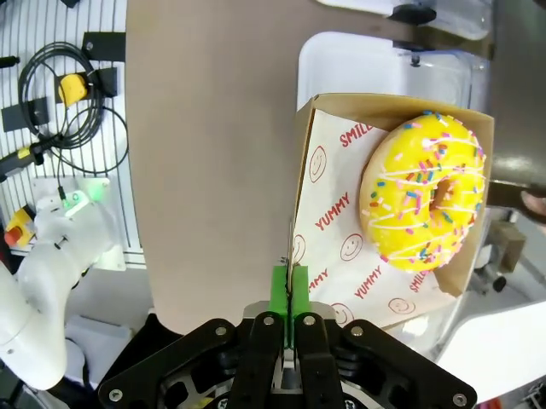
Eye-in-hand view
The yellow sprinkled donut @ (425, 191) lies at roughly 16 cm from the camera.
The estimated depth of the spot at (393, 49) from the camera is 36 cm.
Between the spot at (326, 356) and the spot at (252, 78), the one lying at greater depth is the spot at (252, 78).
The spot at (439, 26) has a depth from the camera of 35 cm.
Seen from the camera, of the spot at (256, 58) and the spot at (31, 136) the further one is the spot at (31, 136).
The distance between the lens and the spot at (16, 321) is 31 cm.
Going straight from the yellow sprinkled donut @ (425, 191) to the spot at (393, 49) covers 30 cm.
